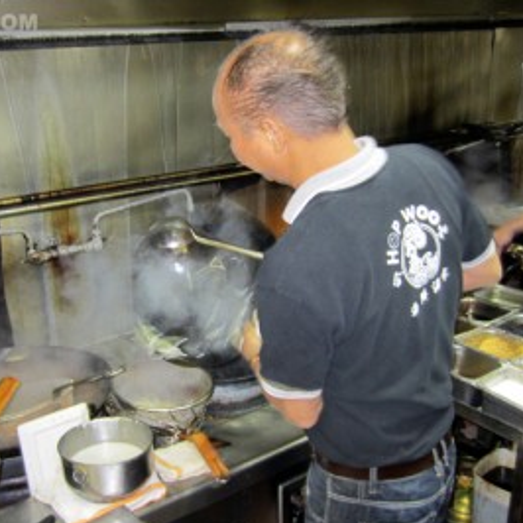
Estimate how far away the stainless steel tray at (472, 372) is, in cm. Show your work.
Edge pixels: (479, 351), (458, 401)
Physical span ≈ 21.1 cm
Span in the image = sqrt((479 - 458)^2 + (401 - 351)^2) = 54 px
Focal length ≈ 680 px
Depth = focal length * physical span / span in the image = 680 * 21.1 / 54 = 265.7 cm
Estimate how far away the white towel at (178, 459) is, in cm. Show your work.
Edge pixels: (156, 471), (203, 457)
Physical span ≈ 15.8 cm
Span in the image = sqrt((203 - 156)^2 + (471 - 457)^2) = 49 px
Depth = focal length * physical span / span in the image = 680 * 15.8 / 49 = 219.3 cm
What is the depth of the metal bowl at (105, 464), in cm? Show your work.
Edge pixels: (57, 450), (152, 450)
Physical span ≈ 27.8 cm
Span in the image = 152 - 57 = 95 px
Depth = focal length * physical span / span in the image = 680 * 27.8 / 95 = 199.0 cm
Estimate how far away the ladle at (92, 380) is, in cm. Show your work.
Edge pixels: (52, 393), (124, 368)
Physical span ≈ 24.6 cm
Span in the image = sqrt((124 - 52)^2 + (393 - 368)^2) = 76 px
Depth = focal length * physical span / span in the image = 680 * 24.6 / 76 = 220.1 cm
